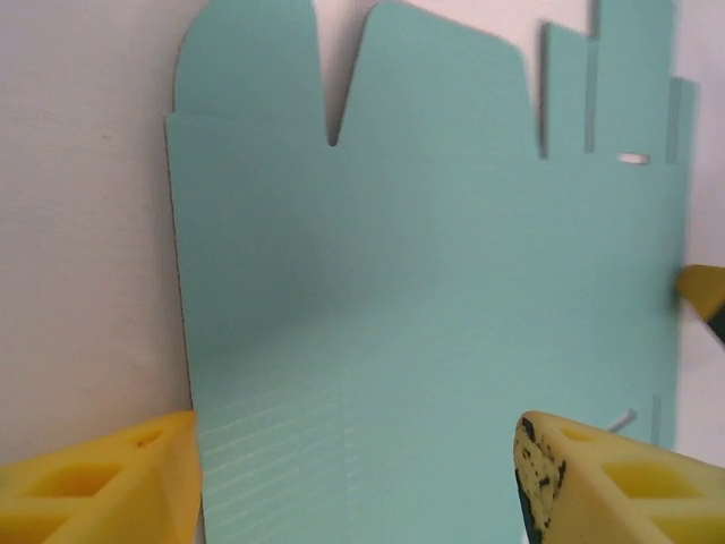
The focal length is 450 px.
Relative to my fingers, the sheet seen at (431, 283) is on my right.
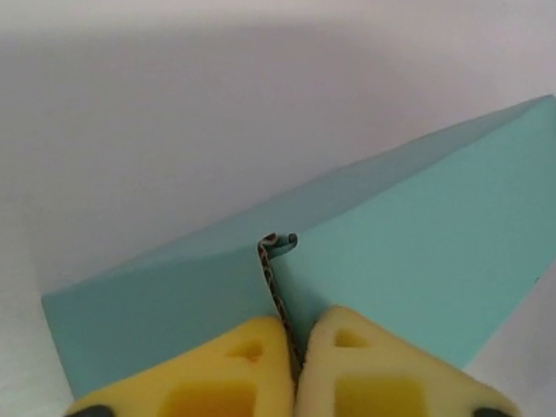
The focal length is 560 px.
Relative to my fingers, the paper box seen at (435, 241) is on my right.
